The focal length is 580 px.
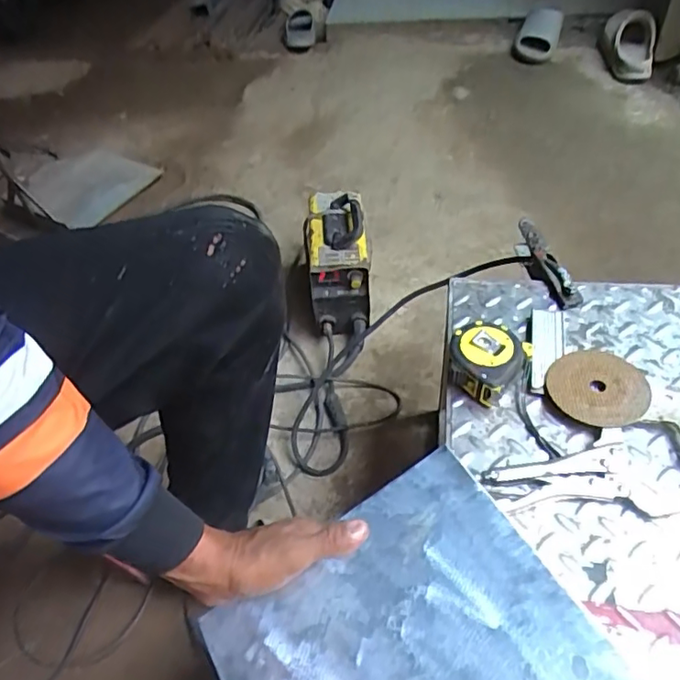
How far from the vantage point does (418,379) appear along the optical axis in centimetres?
99.3

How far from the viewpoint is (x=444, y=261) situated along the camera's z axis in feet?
3.832

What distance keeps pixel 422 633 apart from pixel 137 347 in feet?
1.007

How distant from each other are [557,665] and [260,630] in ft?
0.727

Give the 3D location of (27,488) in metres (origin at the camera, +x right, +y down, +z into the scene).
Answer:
(-0.211, 0.101, 0.388)

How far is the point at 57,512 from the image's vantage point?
39.9 cm

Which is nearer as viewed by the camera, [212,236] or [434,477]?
[212,236]

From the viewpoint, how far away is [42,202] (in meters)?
1.343

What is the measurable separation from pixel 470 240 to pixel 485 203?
0.114m

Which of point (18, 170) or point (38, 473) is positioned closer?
point (38, 473)

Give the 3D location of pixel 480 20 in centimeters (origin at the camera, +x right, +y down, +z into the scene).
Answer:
(35.5, -80.5, 145.0)

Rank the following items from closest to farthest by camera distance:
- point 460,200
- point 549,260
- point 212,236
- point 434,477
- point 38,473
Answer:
point 38,473, point 212,236, point 434,477, point 549,260, point 460,200

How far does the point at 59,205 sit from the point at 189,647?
104.3 centimetres

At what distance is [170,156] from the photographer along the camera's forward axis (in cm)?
138.9

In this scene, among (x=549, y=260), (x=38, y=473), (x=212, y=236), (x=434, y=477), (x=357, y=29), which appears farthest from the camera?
(x=357, y=29)

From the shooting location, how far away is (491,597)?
1.418ft

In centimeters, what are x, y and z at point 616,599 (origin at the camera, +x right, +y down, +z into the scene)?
(22.7, 21.4, 47.3)

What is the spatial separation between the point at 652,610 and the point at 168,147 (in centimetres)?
134.4

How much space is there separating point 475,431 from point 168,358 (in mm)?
312

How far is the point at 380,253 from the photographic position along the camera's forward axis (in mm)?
1195

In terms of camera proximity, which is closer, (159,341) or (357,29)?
(159,341)

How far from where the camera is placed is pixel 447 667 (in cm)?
41.5

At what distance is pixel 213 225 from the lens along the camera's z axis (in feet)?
1.480
